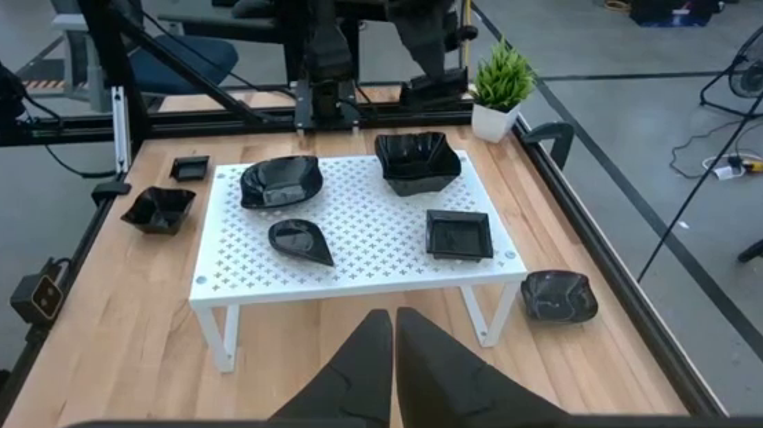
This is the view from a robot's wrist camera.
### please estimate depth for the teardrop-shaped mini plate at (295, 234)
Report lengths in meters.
The teardrop-shaped mini plate at (295, 234) sits about 0.432 meters away.

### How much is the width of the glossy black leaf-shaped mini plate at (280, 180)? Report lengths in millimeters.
Somewhere near 86 millimeters.

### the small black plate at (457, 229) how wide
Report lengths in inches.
I'd estimate 2.4 inches.

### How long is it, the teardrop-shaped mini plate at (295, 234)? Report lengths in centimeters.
It measures roughly 6.0 centimeters.

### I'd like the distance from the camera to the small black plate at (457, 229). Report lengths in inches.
I'd say 17.5 inches.

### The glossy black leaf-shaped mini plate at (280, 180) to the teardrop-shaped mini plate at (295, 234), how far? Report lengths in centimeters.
It comes to 7.9 centimeters.

